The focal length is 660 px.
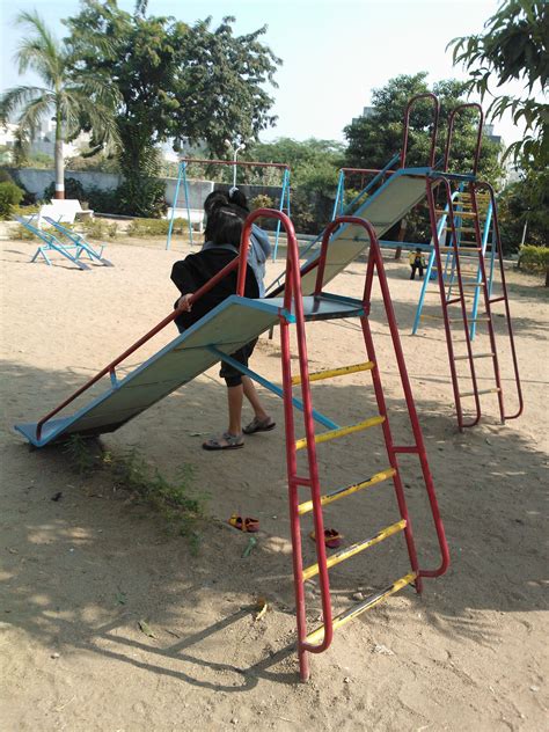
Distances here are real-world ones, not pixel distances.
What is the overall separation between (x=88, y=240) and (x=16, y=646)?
48.4ft

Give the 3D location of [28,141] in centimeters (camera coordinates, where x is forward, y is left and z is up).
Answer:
(2280, 854, 777)

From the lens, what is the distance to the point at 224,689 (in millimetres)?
2227

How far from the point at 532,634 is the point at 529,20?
8.73 feet

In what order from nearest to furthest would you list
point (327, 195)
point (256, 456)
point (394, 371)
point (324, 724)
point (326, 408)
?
point (324, 724) → point (256, 456) → point (326, 408) → point (394, 371) → point (327, 195)

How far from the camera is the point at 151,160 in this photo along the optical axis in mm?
28516

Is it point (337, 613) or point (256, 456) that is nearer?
point (337, 613)

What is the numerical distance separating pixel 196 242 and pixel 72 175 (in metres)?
13.0

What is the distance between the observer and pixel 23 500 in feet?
11.0

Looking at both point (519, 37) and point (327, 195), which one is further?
point (327, 195)

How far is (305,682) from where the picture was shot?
228cm

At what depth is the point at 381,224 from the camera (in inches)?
202

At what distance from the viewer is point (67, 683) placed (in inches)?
86.4

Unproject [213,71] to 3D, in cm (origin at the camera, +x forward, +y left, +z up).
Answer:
(2819, 261, 1264)

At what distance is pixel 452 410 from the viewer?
5473mm

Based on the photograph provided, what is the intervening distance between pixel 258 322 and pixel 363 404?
2.48 metres

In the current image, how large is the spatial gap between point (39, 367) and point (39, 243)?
9.34 m

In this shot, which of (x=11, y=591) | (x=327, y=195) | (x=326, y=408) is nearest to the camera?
(x=11, y=591)

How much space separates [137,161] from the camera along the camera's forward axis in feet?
91.7

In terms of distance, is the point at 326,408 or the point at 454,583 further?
the point at 326,408

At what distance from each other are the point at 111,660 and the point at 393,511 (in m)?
1.79

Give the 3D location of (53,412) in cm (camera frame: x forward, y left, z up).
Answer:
(381, 128, -27)

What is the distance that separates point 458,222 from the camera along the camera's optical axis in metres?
9.09
